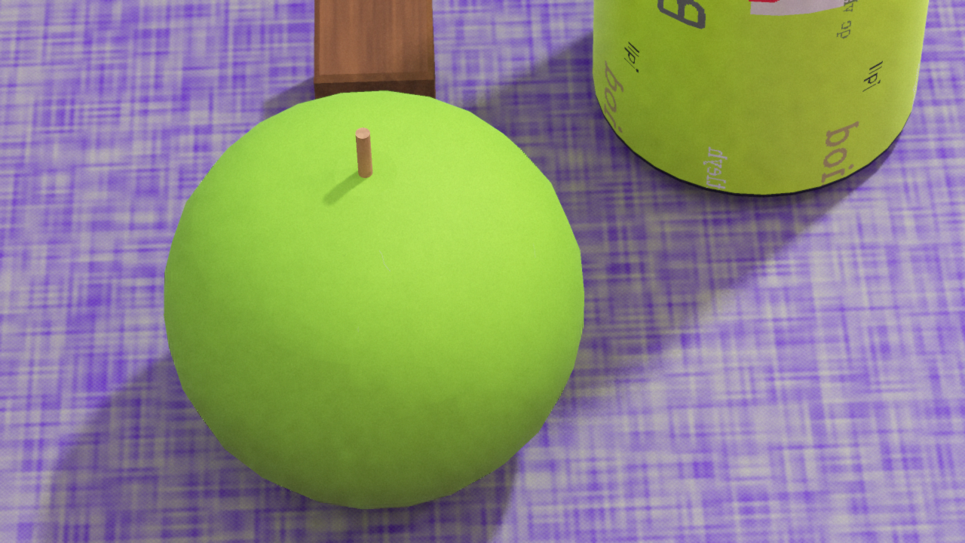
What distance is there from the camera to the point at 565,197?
2.019 feet

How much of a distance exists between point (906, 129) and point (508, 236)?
12.9 cm

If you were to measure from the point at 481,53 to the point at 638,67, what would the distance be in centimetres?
5.4

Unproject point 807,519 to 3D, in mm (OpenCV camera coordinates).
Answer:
(60, 46, 566)

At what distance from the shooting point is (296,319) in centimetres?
52.0

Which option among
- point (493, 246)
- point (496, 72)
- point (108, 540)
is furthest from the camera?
point (496, 72)

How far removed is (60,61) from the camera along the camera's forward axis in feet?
2.104

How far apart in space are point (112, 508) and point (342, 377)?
0.072 meters

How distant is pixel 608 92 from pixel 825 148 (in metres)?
0.046

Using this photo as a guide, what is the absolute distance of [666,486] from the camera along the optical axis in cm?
57.1

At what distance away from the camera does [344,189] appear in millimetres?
526

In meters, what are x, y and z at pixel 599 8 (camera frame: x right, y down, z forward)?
(0.023, -0.052, 0.604)

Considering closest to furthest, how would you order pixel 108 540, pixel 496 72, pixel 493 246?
1. pixel 493 246
2. pixel 108 540
3. pixel 496 72

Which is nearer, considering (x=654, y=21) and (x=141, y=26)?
(x=654, y=21)

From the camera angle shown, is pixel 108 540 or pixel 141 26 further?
pixel 141 26

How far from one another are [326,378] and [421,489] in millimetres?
32

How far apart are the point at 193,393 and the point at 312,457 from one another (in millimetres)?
27

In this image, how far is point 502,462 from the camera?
54.7cm

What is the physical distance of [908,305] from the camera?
0.597m

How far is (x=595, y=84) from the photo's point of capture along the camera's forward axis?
62.4 cm

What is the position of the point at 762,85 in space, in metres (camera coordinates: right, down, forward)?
(0.053, -0.035, 0.584)

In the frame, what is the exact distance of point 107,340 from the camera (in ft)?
1.951
